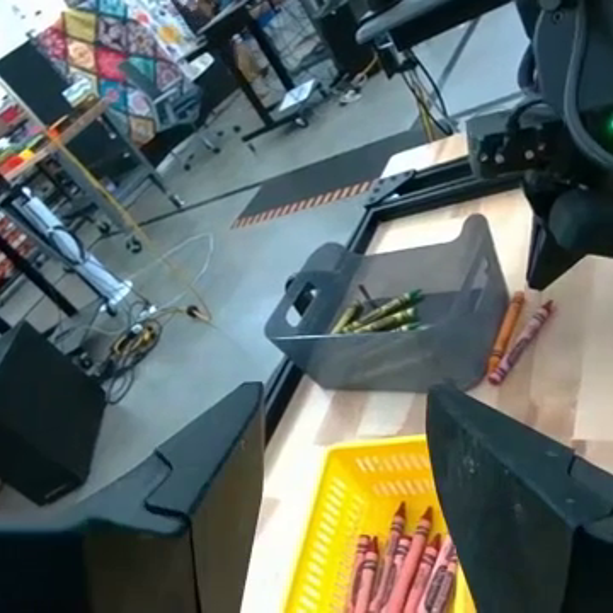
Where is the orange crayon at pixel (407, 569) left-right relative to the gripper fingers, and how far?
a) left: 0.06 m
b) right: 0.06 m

b

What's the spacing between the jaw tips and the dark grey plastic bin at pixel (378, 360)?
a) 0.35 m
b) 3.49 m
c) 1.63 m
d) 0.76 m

a

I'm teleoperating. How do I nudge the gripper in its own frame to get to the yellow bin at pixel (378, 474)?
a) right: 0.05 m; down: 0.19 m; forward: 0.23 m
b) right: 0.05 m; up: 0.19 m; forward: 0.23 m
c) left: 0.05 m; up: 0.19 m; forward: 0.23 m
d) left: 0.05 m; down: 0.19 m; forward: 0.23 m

a

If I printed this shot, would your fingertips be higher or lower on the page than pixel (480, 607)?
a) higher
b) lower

a

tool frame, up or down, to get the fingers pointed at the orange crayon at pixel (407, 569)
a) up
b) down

b

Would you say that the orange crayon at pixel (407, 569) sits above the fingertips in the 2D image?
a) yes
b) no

b

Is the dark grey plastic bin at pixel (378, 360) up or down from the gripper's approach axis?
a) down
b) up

a

